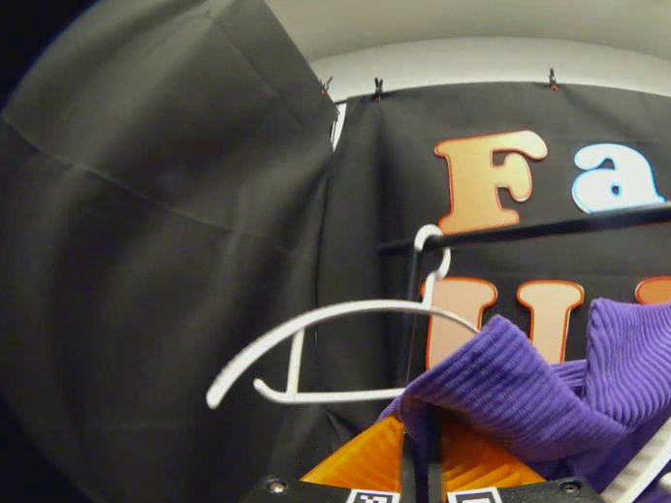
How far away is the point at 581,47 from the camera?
1055 millimetres

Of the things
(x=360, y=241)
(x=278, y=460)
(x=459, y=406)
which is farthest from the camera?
(x=360, y=241)

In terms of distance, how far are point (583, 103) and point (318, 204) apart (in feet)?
2.859

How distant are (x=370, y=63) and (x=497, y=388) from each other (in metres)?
2.437

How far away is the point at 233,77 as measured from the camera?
58.0 cm

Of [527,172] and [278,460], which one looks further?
[527,172]

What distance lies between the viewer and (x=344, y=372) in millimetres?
686

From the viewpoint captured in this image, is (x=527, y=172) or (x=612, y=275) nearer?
(x=612, y=275)

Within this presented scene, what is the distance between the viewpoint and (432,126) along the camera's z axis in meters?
0.832

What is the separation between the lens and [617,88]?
542 mm

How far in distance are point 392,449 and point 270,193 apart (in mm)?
681

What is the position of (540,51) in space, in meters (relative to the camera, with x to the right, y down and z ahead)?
(1.127, -1.476, 1.230)

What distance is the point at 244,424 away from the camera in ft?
1.596

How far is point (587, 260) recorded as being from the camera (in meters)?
0.458

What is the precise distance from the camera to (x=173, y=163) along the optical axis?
1.539 ft

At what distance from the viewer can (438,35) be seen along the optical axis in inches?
66.28

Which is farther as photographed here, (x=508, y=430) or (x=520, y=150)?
(x=520, y=150)

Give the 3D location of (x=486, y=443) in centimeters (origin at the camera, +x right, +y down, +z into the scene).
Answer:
(5.0, 8.2, 8.4)

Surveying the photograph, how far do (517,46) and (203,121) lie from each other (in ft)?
6.599

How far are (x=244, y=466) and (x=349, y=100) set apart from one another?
1334 mm

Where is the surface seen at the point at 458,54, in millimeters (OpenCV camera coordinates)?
(679, -1504, 1548)

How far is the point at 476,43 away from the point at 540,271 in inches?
80.05

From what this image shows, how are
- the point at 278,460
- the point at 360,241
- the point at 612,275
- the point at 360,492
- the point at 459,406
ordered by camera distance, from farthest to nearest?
the point at 360,241 > the point at 278,460 > the point at 612,275 > the point at 459,406 > the point at 360,492
